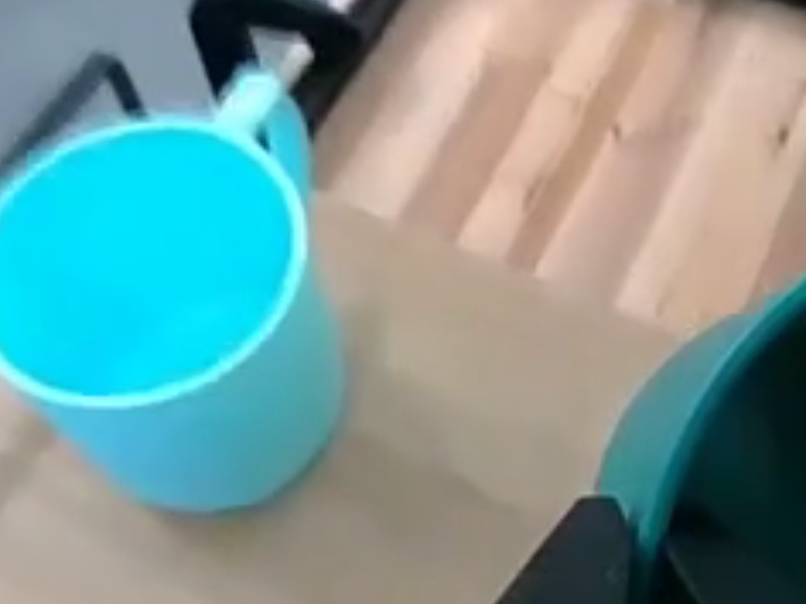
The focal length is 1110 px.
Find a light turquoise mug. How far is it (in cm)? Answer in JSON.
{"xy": [141, 302], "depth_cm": 34.8}
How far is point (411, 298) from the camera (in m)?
0.382
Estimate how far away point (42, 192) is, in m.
0.290
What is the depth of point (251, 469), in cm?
30.9
